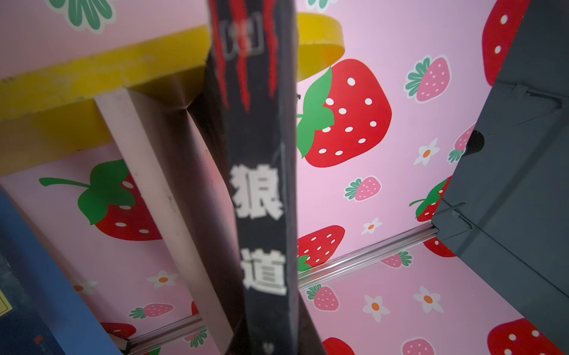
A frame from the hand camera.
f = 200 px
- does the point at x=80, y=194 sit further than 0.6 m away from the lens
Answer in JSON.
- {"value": false}
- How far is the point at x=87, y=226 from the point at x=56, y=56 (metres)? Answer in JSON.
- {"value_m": 0.237}
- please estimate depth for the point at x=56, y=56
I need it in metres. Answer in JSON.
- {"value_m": 0.207}
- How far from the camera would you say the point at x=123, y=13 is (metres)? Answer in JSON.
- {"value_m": 0.203}
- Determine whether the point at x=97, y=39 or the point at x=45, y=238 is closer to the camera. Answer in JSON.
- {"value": "point at x=97, y=39"}
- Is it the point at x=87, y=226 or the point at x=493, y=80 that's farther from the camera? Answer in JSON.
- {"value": "point at x=493, y=80"}
